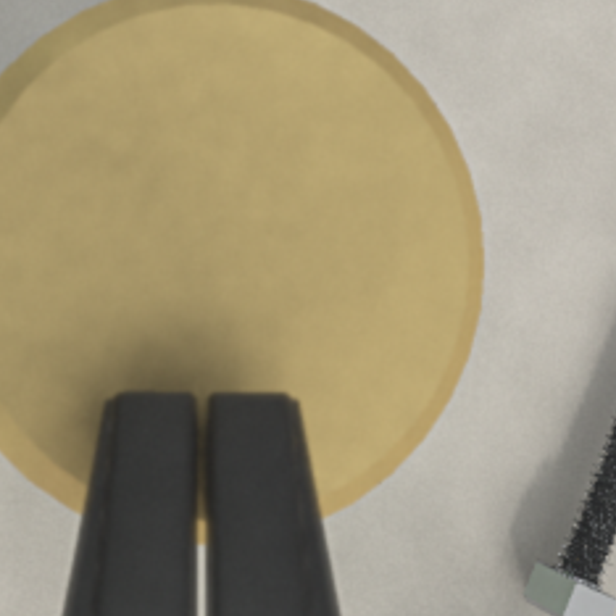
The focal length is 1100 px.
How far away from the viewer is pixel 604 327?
27.6 cm

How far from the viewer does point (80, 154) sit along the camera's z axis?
0.135m

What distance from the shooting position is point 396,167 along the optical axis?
145 millimetres

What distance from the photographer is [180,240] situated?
0.454 ft

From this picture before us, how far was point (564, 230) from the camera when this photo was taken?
0.272 m

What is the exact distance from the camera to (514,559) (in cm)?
27.2

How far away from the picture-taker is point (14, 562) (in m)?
0.242

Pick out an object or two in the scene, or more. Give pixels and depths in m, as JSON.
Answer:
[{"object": "can", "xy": [206, 235], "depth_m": 0.139}]

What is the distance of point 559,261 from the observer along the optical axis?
0.272 meters
